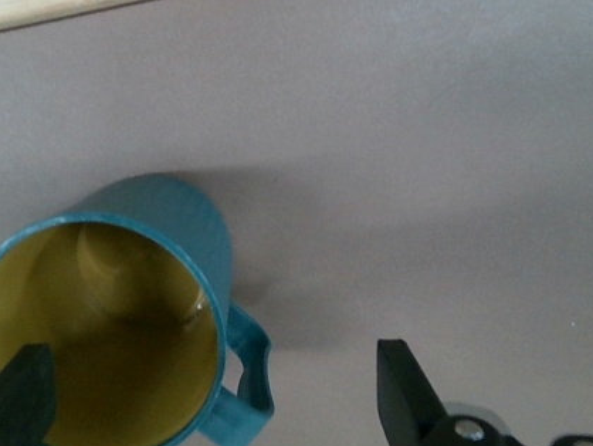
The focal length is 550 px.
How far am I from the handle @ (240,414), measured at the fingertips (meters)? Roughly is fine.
Roughly 0.03 meters.

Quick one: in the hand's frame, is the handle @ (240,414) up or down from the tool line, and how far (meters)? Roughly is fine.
Move 0.03 meters down.

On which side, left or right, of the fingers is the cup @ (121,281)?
Easy: left.

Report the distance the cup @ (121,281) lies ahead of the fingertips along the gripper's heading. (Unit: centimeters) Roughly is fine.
10 centimeters.

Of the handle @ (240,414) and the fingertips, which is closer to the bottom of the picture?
The handle @ (240,414) is nearer the bottom of the picture than the fingertips.

